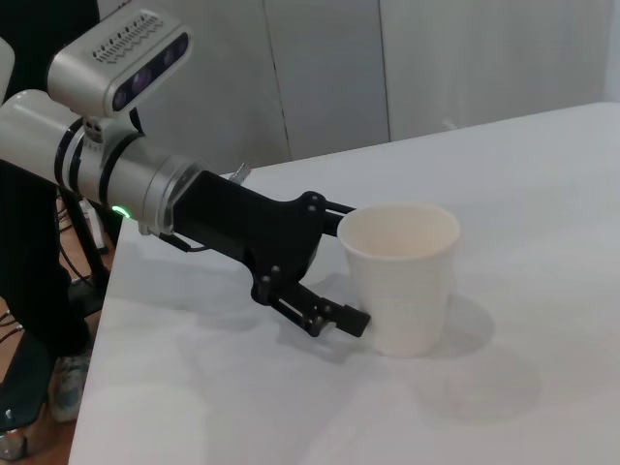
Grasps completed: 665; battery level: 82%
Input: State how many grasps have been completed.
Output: 665 grasps have been completed.
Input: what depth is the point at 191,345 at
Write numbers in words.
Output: seventeen inches
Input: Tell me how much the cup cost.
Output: Can't tell from the photo.
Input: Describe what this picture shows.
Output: A robot arm with a black gripper and a mounted camera reaches toward a white cup on a white table.
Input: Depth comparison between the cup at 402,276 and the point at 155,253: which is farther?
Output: the point at 155,253
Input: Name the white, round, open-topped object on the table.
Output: It is a white cup.
